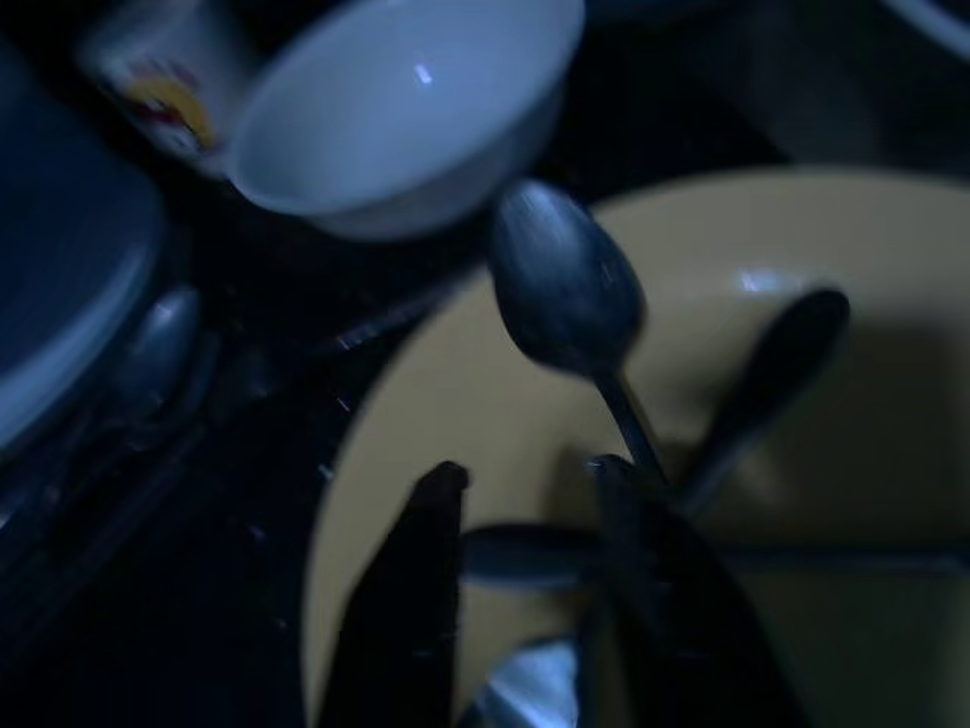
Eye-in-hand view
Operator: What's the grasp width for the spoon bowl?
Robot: approximately 47 millimeters
